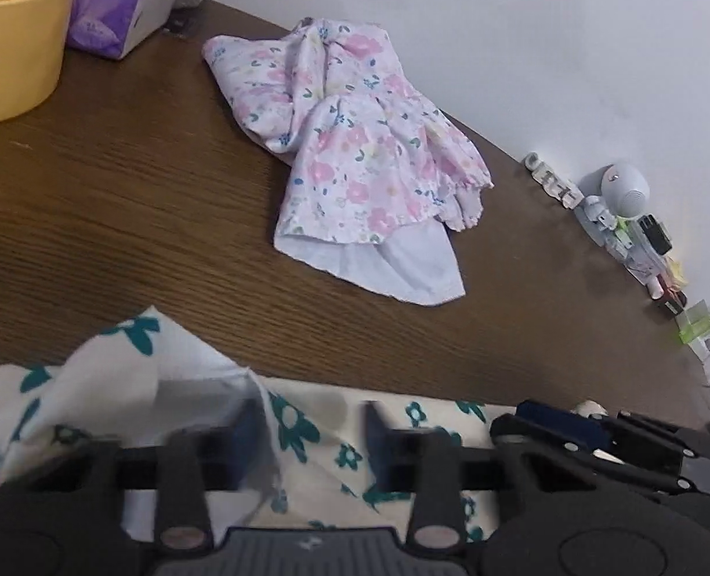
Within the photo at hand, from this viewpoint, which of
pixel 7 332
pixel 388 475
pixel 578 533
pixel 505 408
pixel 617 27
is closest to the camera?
pixel 578 533

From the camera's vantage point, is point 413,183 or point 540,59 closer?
point 413,183

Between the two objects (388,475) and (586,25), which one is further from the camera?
(586,25)

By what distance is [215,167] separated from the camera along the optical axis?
23.7cm

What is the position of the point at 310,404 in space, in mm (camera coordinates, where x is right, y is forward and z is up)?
(-18, 170, -47)

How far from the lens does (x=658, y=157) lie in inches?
22.69

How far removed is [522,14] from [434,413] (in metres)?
0.493

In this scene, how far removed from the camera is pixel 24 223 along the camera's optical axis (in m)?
0.153

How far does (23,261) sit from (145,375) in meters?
0.093

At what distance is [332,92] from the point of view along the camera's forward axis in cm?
26.4

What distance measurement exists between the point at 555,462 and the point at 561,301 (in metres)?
0.359

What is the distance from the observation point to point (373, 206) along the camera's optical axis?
0.251 meters

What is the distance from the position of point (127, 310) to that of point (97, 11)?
0.215 m

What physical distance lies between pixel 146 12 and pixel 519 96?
475 millimetres

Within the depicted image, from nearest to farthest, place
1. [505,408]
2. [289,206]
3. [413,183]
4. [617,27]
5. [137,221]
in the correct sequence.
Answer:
[137,221], [289,206], [505,408], [413,183], [617,27]

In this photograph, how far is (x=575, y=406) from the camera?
1.038 feet

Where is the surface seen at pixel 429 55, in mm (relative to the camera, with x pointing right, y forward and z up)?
(100, 484, 293)

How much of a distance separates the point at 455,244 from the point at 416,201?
7.3 centimetres

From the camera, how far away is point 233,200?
231 millimetres

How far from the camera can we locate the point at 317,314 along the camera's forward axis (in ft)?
0.717

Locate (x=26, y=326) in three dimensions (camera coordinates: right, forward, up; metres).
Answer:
(-0.128, 0.133, -0.014)

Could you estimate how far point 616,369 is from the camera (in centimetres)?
40.9

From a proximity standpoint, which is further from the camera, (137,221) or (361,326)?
(361,326)
